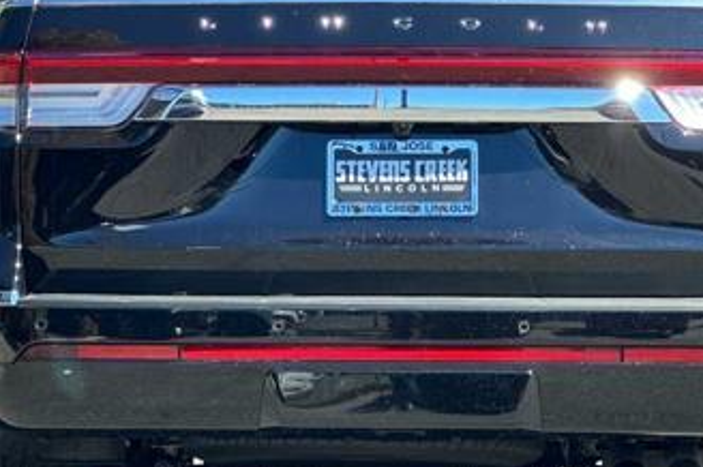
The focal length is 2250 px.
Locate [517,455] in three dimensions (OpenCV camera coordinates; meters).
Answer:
(0.43, 0.57, 5.76)

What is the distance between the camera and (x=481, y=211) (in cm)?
538

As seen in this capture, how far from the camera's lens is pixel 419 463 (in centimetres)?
582

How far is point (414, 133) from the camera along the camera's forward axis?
5.42 metres

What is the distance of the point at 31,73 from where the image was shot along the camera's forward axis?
5.50m

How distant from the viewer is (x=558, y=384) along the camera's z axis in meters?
5.41

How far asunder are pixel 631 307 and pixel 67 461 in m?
1.53

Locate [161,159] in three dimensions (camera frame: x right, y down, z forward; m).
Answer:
(-0.46, -0.18, 5.46)

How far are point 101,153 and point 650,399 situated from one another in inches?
57.5

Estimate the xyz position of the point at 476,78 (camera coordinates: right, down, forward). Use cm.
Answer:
(30, -38, 543)

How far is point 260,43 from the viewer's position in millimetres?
5477

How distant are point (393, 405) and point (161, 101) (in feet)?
3.04

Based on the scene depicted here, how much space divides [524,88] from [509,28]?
164 millimetres

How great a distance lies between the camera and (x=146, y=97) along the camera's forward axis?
5.47 metres

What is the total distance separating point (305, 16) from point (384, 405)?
3.19 feet

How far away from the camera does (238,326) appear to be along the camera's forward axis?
17.7ft

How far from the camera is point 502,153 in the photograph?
5.43 metres

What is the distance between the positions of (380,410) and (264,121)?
755 millimetres
